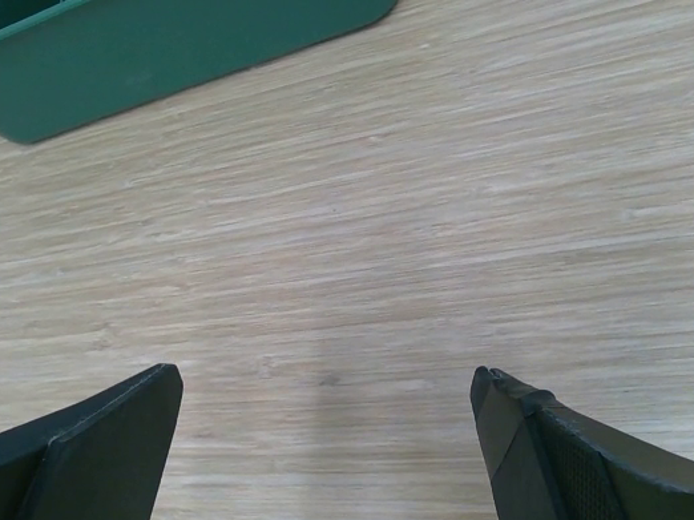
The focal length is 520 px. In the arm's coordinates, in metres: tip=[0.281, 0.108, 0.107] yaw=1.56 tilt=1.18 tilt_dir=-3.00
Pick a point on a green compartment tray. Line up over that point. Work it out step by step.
Green compartment tray: at (33, 69)
Where the gripper would land: (400, 413)
Gap right in the picture: about -0.183 m
Gap up in the picture: about 0.186 m
Picture right, in the arm's axes = (cos(yaw), sin(yaw)) = (cos(1.56), sin(1.56)) = (0.011, 1.000)
Picture up, in the arm's axes = (-sin(yaw), cos(yaw)) = (-1.000, 0.011)
Move = gap right * picture right + gap up * picture up = -0.183 * (0.011, 1.000) + 0.186 * (-1.000, 0.011) = (-0.188, -0.181) m
Goal = tip + move = (0.281, 0.108) + (-0.188, -0.181) = (0.093, -0.073) m
Distance to move = sqrt((-0.188)^2 + (-0.181)^2) = 0.261 m
Lined up before the move (within 0.02 m)? 0.261 >= 0.02, so no
